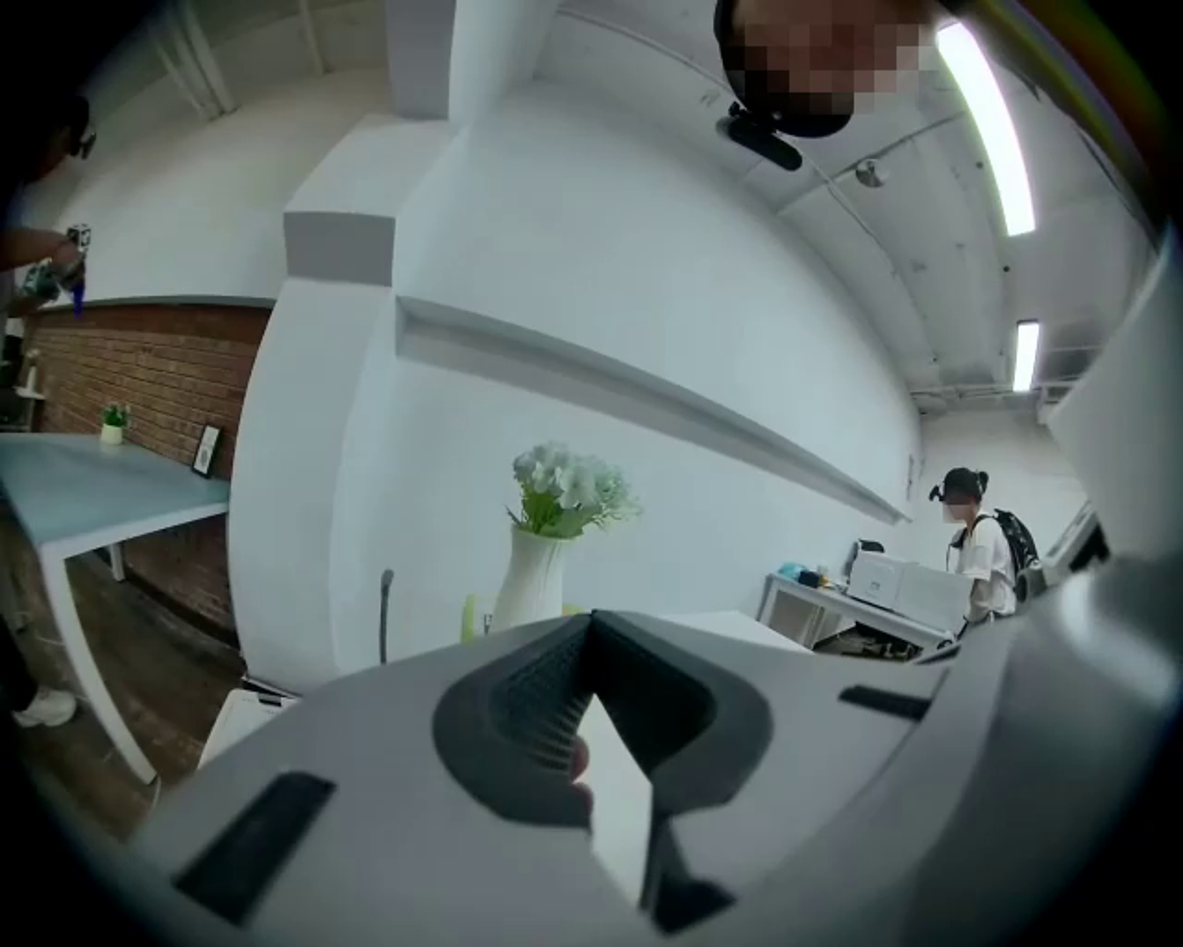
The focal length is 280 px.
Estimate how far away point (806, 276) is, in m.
1.323
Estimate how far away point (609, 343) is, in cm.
87.7
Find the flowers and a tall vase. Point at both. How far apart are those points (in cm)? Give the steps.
Flowers: pixel (570, 487), depth: about 26.8 cm
Tall vase: pixel (533, 576), depth: about 29.4 cm
Gap across the image: about 10.8 cm
Depth gap = 29.4 - 26.8 = 2.6 cm
Straight-line distance = sqrt(gap across the image^2 + depth gap^2) = sqrt(10.8^2 + 2.6^2) = 11.1 cm
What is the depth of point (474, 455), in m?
0.891
